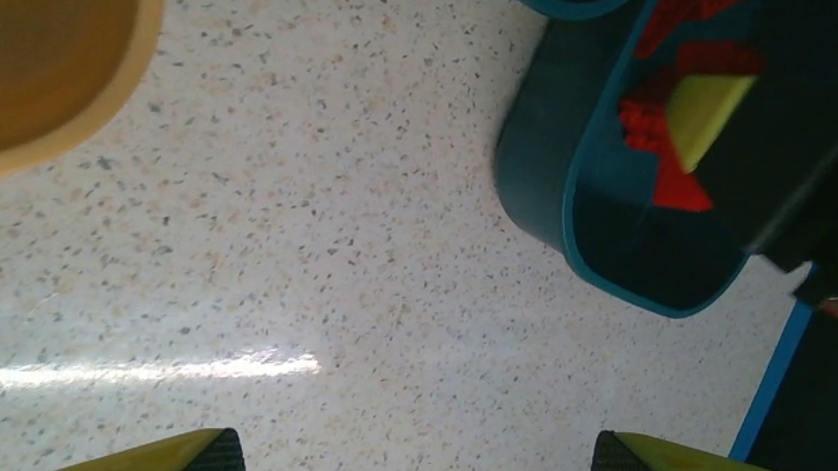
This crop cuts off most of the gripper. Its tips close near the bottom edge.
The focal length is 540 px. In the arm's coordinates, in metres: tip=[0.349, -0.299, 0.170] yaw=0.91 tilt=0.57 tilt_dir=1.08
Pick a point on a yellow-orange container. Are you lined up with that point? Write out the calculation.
Yellow-orange container: at (65, 2)
Where the gripper would land: (215, 224)
Offset right in the image: about -0.036 m
Offset up in the image: about 0.080 m
Image right, in the arm's axes = (cos(yaw), sin(yaw)) = (cos(0.91), sin(0.91)) = (0.614, 0.790)
Image up, in the arm's axes = (-sin(yaw), cos(yaw)) = (-0.790, 0.614)
Move = offset right * image right + offset up * image up = -0.036 * (0.614, 0.790) + 0.080 * (-0.790, 0.614) = (-0.085, 0.021) m
Goal = tip + move = (0.349, -0.299) + (-0.085, 0.021) = (0.264, -0.278) m
Distance to move = sqrt((-0.085)^2 + 0.021^2) = 0.088 m
Lined up (within 0.02 m)? 0.088 >= 0.02, so no
